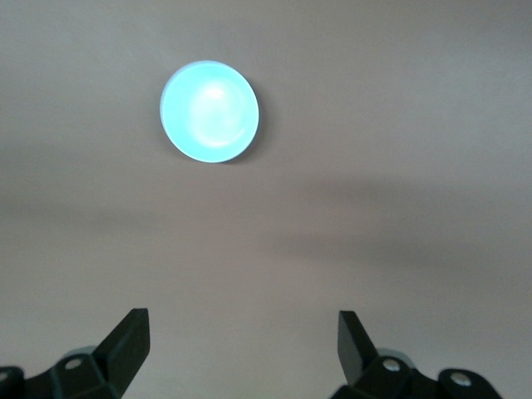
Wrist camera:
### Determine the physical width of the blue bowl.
12.4 centimetres

